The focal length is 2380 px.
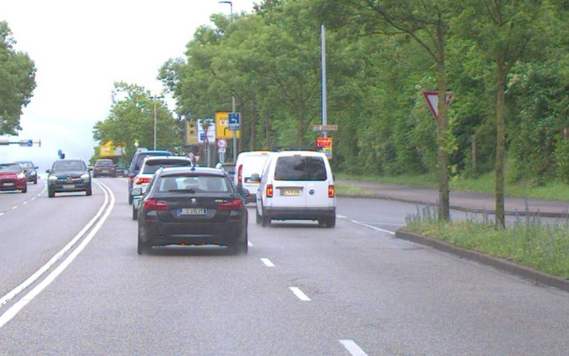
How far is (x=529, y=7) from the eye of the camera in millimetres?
40346

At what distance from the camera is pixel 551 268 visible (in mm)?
31870

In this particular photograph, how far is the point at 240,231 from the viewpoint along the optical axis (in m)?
38.5

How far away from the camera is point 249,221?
126 feet

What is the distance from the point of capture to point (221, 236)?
38614 millimetres
